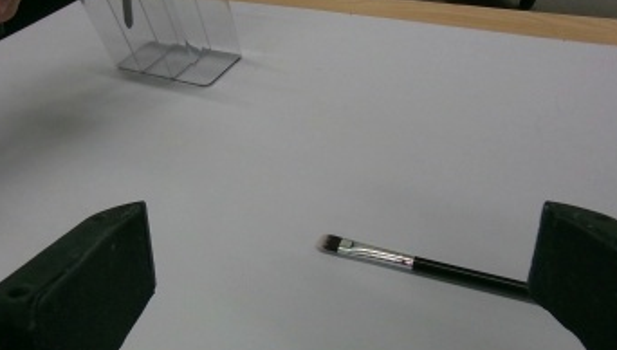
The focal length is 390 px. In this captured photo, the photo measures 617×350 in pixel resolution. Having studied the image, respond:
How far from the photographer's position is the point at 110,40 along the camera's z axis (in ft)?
1.229

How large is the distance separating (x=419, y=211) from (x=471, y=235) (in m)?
0.031

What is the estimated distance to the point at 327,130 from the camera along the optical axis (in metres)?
0.292

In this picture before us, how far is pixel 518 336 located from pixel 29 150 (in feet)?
1.204

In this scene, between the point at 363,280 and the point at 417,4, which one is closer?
the point at 363,280

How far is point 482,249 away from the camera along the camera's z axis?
0.209m

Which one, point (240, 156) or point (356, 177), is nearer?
point (356, 177)

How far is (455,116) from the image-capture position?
28.7 cm

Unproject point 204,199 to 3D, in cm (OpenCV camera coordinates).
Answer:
(-6.9, 1.6, 25.8)

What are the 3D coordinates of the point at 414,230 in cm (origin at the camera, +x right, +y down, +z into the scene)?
(6.0, 3.1, 22.2)

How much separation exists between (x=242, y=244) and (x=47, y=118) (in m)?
0.249

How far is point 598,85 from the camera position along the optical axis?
29.3 centimetres

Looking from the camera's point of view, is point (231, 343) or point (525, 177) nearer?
point (231, 343)

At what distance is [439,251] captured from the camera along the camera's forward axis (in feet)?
0.691

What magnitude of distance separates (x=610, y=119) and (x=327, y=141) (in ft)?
0.629

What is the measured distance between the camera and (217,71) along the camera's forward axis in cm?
36.0

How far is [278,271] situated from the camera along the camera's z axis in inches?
8.39

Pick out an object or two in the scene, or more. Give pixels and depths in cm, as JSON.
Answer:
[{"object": "holder", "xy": [168, 35], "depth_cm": 32.8}]
